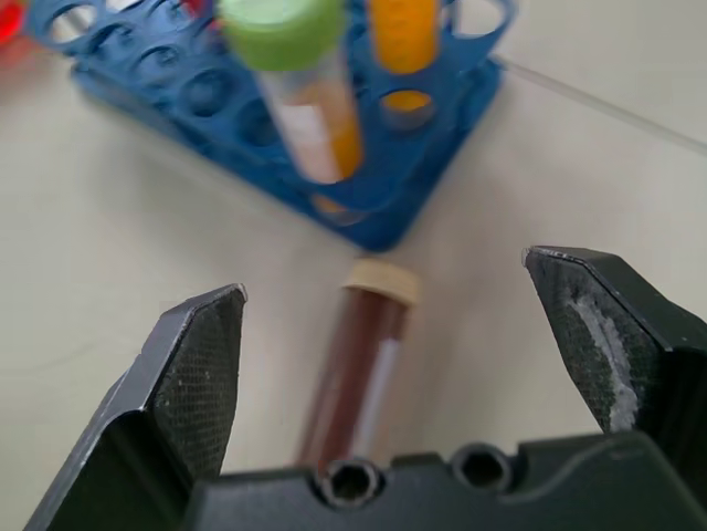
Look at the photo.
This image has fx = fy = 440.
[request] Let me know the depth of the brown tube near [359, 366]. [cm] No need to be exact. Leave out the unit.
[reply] 18
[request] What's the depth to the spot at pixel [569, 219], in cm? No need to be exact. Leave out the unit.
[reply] 21
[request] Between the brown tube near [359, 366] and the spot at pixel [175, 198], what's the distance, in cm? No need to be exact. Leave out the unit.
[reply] 14
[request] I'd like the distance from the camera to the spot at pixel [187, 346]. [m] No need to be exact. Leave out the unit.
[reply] 0.07
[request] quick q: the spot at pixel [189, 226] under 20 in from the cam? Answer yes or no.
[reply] yes
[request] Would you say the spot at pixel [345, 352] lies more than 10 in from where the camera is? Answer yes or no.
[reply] no
